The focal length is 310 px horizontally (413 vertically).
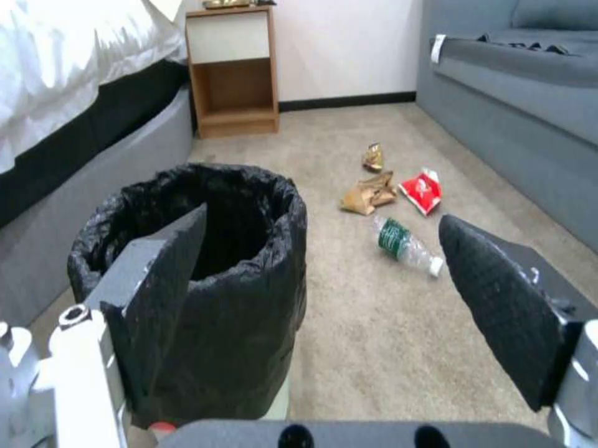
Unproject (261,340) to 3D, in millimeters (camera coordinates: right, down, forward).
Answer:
(-38, 89, 310)

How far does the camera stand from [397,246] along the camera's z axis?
0.723 metres

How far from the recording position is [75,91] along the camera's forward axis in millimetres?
679

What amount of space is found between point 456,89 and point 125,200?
1.323 meters

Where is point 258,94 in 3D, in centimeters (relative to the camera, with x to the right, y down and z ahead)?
(-23.7, -57.2, 180.0)

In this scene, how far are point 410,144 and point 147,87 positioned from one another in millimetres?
1079

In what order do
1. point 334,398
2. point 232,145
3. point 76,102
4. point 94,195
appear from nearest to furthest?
point 334,398
point 76,102
point 94,195
point 232,145

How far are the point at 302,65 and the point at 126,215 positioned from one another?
1.528 m

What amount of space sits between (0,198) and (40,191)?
97 mm

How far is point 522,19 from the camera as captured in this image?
1427mm

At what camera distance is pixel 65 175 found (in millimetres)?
725

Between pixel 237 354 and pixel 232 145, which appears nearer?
pixel 237 354

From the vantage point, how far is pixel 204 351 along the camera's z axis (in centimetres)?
29.0

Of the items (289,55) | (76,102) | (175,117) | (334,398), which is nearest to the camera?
(334,398)

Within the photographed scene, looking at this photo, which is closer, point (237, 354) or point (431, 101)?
point (237, 354)

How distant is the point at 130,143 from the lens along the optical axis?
0.944 m

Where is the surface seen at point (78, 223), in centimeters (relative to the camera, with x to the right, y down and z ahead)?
(-55.4, 0.0, 75.9)

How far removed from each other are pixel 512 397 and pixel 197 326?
49.9 centimetres

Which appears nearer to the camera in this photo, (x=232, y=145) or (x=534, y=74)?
(x=534, y=74)

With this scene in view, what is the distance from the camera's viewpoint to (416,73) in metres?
1.791

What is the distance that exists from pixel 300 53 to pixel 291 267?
1.614m

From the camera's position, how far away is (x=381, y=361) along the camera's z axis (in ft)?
1.783

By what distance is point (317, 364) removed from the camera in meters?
0.546
